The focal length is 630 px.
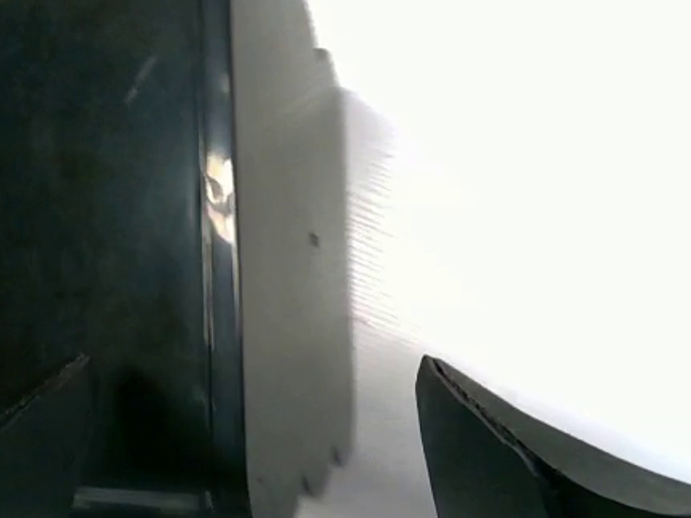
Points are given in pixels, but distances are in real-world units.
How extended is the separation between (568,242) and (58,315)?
246mm

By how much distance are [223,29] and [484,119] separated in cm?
20.1

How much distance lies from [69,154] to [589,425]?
263mm

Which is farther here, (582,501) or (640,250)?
(640,250)

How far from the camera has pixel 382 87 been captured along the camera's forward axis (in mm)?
344

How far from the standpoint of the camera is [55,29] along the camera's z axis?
17.0 cm

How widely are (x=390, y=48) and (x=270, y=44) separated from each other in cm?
15.7

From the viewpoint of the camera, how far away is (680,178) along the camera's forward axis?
1.037 feet

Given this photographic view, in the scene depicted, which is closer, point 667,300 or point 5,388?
point 5,388

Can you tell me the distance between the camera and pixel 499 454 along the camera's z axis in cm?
9.5

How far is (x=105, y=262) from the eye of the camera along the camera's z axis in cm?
16.0

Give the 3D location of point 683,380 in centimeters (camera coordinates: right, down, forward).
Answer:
(15.8, 5.8, 30.6)

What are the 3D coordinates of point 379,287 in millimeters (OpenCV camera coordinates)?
(17, 15, 333)

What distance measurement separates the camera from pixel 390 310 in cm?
33.1

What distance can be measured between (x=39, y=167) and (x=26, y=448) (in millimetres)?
91

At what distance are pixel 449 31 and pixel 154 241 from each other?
23.9 cm

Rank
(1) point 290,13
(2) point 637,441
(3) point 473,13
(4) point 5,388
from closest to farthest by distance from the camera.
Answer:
(4) point 5,388 < (1) point 290,13 < (2) point 637,441 < (3) point 473,13

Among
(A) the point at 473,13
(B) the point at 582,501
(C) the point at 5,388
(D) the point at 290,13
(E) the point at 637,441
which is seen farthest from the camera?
(A) the point at 473,13

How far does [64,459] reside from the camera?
0.12m

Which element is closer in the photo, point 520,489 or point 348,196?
point 520,489

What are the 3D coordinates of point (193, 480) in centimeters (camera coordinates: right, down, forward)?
(-3.9, 5.6, 15.4)

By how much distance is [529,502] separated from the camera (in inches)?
3.29

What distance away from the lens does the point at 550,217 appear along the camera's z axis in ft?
1.06
